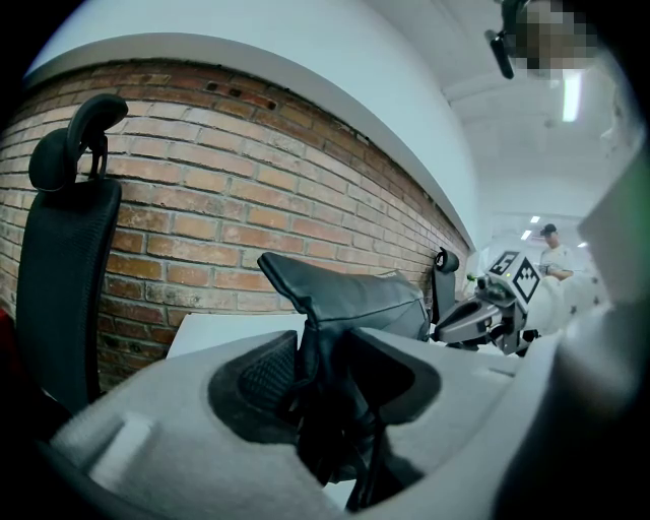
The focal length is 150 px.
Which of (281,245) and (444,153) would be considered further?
(444,153)

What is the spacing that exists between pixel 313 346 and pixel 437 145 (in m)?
1.072

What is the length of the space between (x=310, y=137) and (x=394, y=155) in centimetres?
38.0

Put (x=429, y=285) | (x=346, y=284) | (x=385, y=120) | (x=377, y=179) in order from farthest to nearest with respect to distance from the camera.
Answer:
(x=429, y=285) > (x=377, y=179) > (x=385, y=120) > (x=346, y=284)

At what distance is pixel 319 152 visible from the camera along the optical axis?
0.443 m

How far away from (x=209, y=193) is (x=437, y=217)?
134.3 cm

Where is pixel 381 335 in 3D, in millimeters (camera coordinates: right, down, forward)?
(34, 47, 83)

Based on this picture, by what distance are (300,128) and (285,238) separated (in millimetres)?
354

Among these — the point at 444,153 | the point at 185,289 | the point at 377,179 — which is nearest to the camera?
the point at 185,289

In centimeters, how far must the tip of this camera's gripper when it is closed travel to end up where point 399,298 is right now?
10.4

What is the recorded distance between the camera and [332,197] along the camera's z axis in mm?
492

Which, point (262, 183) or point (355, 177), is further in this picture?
point (355, 177)

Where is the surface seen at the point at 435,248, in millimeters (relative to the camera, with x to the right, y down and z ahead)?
(855, -70, 1028)

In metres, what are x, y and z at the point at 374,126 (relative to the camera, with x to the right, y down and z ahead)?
(0.175, -0.456, 0.423)

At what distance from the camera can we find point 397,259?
0.741 metres

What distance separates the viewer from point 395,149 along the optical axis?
0.516 metres

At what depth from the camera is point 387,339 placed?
77 millimetres

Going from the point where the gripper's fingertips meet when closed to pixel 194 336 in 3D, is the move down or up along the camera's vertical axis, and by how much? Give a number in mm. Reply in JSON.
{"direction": "down", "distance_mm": 123}

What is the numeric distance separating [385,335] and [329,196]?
47.3 cm

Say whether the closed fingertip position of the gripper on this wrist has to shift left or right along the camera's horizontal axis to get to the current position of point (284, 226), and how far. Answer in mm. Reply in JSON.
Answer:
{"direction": "left", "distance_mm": 119}

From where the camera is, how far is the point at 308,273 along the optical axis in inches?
4.28

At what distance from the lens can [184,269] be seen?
0.296 metres

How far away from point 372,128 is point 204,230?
61.5 cm

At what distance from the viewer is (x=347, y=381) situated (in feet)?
0.294

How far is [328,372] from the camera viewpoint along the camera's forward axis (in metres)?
0.088

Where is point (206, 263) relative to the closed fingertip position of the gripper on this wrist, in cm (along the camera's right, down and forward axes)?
(-29.8, -3.8, 21.5)
